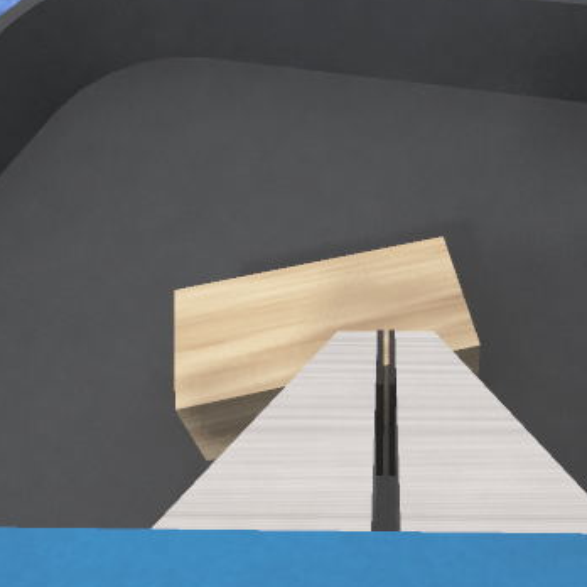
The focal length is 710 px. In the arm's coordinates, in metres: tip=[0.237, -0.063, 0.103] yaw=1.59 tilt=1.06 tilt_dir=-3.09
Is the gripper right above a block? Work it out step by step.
Block: pixel (296, 319)
Spot straight below the gripper: (398, 466)
Gap right in the image ≈ -0.020 m
Gap up in the image ≈ 0.021 m
Image right, in the arm's axes = (cos(yaw), sin(yaw)) = (cos(1.59), sin(1.59)) = (-0.019, 1.000)
Image up, in the arm's axes = (-sin(yaw), cos(yaw)) = (-1.000, -0.019)
Move = gap right · image right + gap up · image up = -0.020 · (-0.019, 1.000) + 0.021 · (-1.000, -0.019) = (-0.021, -0.020) m
New position = tip + move = (0.237, -0.063) + (-0.021, -0.020) = (0.216, -0.083) m
Distance to move = √((-0.021)² + (-0.020)²) = 0.029 m
Lined up (within 0.02 m)? 0.029 ≥ 0.02, so no
